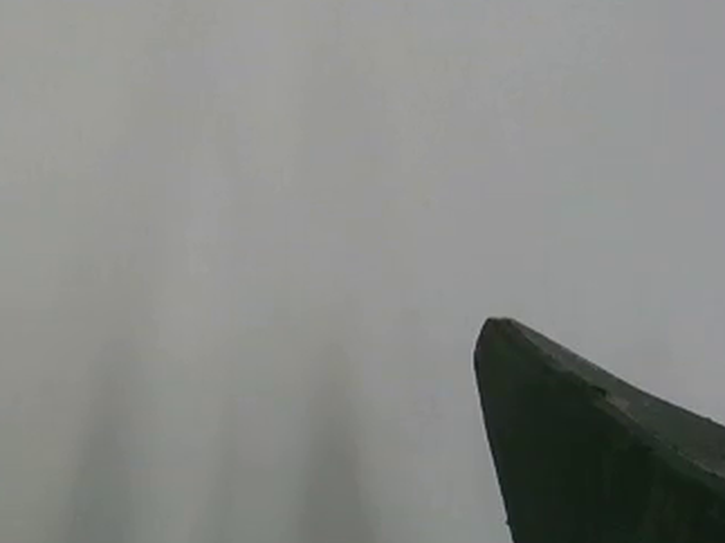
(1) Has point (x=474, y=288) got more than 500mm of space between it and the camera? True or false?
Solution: false
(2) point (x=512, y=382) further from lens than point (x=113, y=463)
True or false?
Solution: false
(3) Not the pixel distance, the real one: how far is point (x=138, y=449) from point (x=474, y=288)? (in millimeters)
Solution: about 104mm
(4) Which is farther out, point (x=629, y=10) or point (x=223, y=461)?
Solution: point (x=629, y=10)
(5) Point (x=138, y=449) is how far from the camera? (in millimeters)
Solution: about 217mm
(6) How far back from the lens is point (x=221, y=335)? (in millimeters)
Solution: about 236mm
